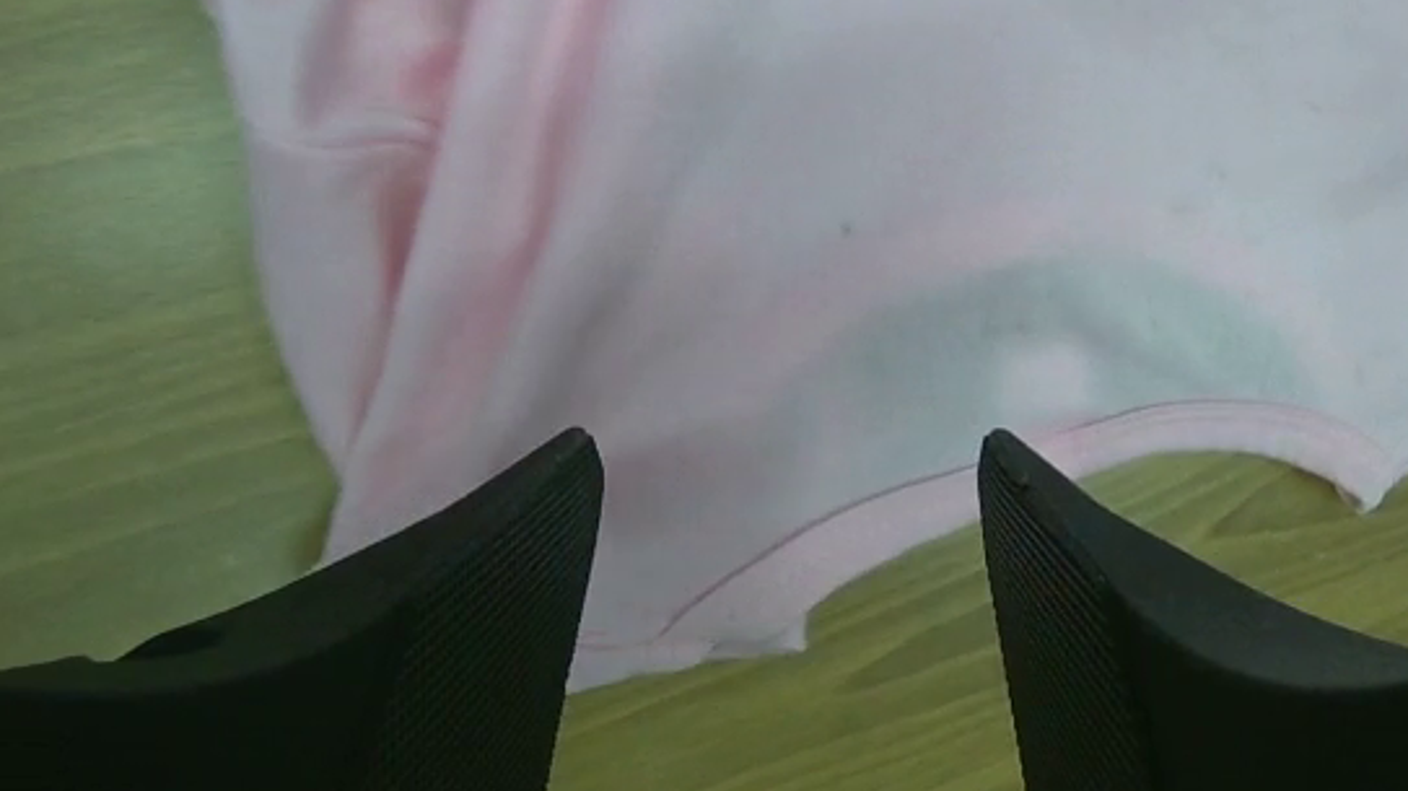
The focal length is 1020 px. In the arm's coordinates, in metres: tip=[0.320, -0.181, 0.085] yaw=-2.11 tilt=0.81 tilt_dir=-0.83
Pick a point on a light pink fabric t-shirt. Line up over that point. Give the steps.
Light pink fabric t-shirt: at (781, 89)
Spot straight below the gripper: (706, 382)
Offset right in the picture ≈ 0.016 m
Offset up in the picture ≈ 0.059 m
Picture right, in the arm's axes = (cos(yaw), sin(yaw)) = (cos(-2.11), sin(-2.11)) = (-0.513, -0.858)
Picture up, in the arm's axes = (-sin(yaw), cos(yaw)) = (0.858, -0.513)
Move = offset right · picture right + offset up · picture up = 0.016 · (-0.513, -0.858) + 0.059 · (0.858, -0.513) = (0.042, -0.044) m
Goal = tip + move = (0.320, -0.181) + (0.042, -0.044) = (0.362, -0.225) m
Length of the move = √(0.042² + (-0.044)²) = 0.061 m
Lined up to begin with (within 0.02 m)? 0.061 ≥ 0.02, so no
